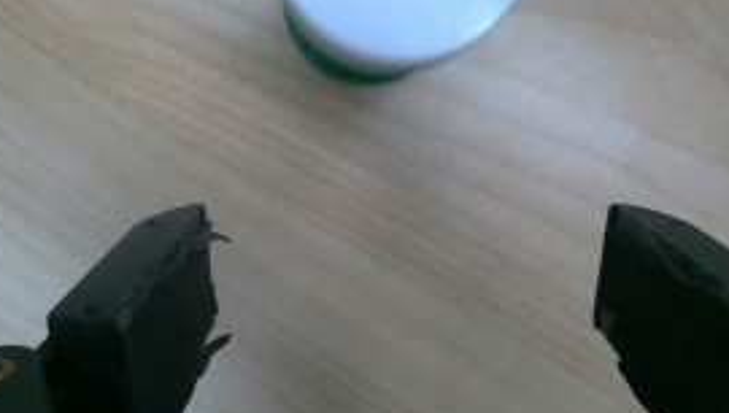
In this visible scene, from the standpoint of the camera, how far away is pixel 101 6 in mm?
132

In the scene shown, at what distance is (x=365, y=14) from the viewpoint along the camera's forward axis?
3.36 inches

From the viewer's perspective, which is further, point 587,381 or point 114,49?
point 587,381

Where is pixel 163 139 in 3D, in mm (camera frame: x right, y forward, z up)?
(-47, 137, 16)

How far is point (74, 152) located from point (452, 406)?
112mm

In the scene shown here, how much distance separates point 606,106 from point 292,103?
0.077m

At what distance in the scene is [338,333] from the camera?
14.7 cm

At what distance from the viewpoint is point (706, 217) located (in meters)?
0.151

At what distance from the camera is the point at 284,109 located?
13.9cm

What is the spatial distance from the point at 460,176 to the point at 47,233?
0.327 feet

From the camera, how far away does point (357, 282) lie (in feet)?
0.478

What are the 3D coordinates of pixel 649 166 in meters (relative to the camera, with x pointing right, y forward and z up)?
(0.072, 0.148, 0.010)

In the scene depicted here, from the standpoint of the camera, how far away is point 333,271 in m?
0.145

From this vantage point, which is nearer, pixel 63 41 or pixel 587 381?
pixel 63 41

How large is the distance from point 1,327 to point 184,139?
2.53 inches

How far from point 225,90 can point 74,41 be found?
0.116ft

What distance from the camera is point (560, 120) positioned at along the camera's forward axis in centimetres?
14.4

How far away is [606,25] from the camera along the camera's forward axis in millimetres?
142

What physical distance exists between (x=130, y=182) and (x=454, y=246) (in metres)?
0.080

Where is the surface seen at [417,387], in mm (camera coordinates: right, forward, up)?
(14, 151, -47)
